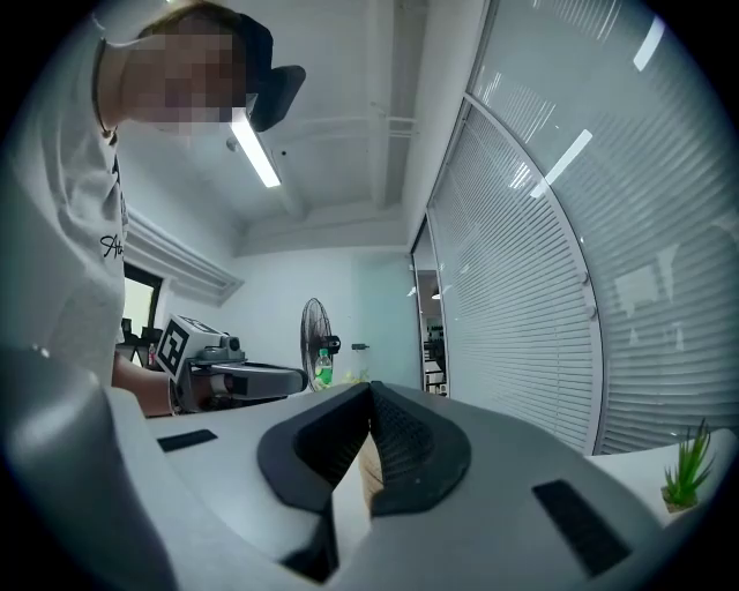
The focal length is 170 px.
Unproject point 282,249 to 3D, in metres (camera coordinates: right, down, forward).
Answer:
(-1.427, -0.765, 2.540)

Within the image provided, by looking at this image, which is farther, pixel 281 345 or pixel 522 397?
pixel 281 345

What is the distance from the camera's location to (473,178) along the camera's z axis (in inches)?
31.41

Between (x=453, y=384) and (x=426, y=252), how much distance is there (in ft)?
5.407

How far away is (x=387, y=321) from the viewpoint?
7.248 ft

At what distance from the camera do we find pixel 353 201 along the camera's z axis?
2756mm

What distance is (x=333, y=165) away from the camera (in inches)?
81.75

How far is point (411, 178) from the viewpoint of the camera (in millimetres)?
1971

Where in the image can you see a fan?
(315,335)

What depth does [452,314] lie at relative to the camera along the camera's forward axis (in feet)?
4.017

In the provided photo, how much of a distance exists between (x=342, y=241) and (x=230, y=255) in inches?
77.74

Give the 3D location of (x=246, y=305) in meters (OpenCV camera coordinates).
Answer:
(-1.899, 0.110, 2.306)

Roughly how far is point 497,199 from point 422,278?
67.20 inches

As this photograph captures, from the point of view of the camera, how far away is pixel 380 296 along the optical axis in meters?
2.283

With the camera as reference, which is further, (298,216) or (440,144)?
(298,216)

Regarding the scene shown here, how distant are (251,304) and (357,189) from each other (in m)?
2.424

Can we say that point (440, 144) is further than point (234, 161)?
No

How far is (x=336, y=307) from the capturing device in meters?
2.262
